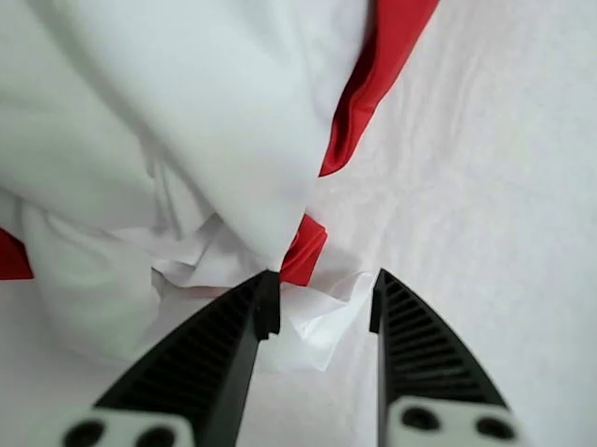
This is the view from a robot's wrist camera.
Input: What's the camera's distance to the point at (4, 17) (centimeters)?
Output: 8.2
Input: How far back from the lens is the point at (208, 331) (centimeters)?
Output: 10.2
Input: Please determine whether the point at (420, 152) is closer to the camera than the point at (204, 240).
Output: nope
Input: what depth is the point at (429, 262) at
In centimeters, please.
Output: 17.6
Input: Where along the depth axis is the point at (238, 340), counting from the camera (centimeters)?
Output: 9.9
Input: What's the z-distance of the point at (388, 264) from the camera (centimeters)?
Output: 17.7
